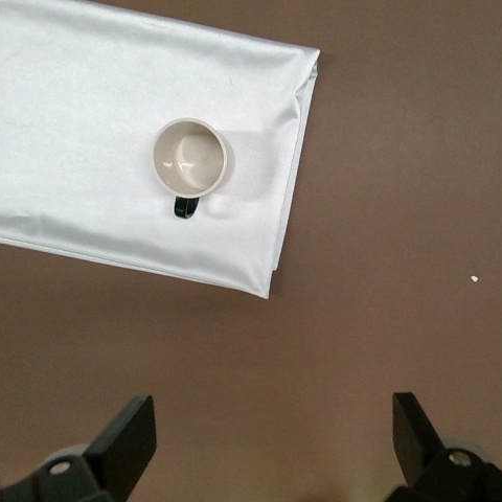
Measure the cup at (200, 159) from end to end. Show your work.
Real size ≈ 10.5 cm
Opposite edges: (159, 179), (226, 148)
Size in the image = √((226 - 159)² + (179 - 148)²) = 74 px
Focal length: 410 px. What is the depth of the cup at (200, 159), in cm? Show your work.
Depth = focal length · real size / size in the image = 410 · 10.5 / 74 = 58.2 cm
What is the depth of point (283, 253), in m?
0.60
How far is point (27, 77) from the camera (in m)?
0.56
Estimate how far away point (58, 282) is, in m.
0.61
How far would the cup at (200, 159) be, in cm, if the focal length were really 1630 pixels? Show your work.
Depth = focal length · real size / size in the image = 1630 · 10.5 / 74 = 231.3 cm
